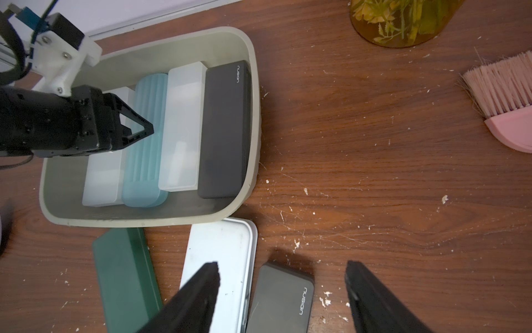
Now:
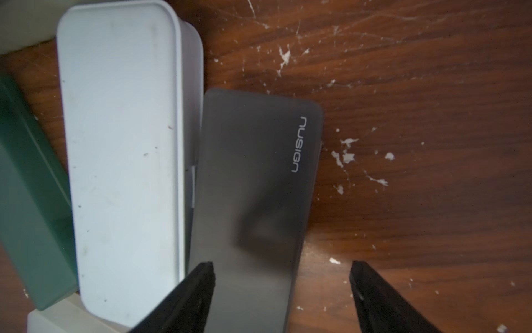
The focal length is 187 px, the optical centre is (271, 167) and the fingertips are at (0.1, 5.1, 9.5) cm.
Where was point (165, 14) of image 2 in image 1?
[246, 228]
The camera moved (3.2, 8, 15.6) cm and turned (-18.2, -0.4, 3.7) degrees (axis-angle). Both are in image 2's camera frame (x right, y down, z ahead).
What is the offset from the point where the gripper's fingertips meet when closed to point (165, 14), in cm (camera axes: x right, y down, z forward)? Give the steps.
Same point in image 1: (246, 228)
Lens distortion: small, but non-square pixels can throw off triangulation
Estimated depth ≈ 10.8 cm
Right of the camera ≈ -6.2 cm
Down from the camera ≈ -8.3 cm
Offset = (right, down, depth) − fingertips = (-6.2, -8.3, 10.8) − (0.1, 5.1, 9.5) = (-6.3, -13.4, 1.3) cm
Between the fingers? no
